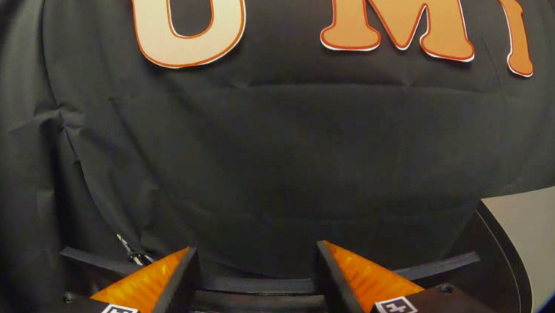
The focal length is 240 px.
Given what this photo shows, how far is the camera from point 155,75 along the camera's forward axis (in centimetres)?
47.7

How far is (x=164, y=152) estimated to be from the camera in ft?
1.842

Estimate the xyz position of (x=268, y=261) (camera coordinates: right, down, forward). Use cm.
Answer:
(-2.2, 36.0, 67.3)

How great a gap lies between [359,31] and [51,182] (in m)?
0.826

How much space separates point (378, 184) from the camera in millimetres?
527

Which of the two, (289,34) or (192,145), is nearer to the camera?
(289,34)

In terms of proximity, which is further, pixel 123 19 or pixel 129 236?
pixel 129 236

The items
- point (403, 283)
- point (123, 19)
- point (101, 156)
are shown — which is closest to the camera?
point (403, 283)

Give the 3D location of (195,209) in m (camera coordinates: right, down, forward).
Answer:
(-0.220, 0.166, 0.624)

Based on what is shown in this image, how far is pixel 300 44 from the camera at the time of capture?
419 millimetres

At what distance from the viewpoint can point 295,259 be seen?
2.154 ft

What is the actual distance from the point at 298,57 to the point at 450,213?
602 millimetres

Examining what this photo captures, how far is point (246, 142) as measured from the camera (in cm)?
52.2

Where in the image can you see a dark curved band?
[256,285]

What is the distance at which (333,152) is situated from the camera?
508 mm

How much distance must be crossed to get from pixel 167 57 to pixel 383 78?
453 millimetres

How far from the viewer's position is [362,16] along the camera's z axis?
1.229ft

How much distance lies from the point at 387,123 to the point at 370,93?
0.267ft
